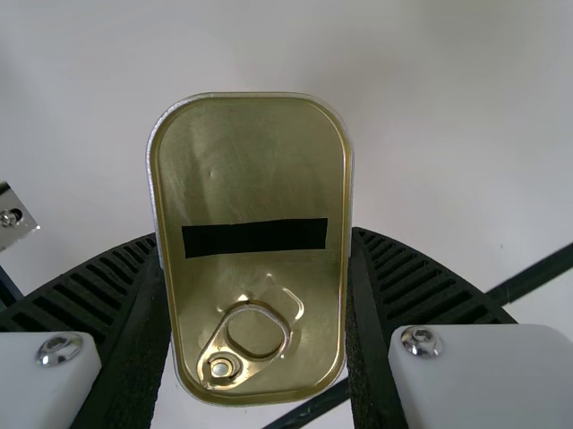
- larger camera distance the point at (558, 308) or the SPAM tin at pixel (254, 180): The point at (558, 308).
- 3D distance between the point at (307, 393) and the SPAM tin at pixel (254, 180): 7.0 centimeters.
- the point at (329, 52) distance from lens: 23.7 centimeters.
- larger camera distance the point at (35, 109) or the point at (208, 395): The point at (35, 109).
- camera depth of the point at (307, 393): 11.2 centimeters.
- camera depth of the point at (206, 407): 27.0 centimeters.
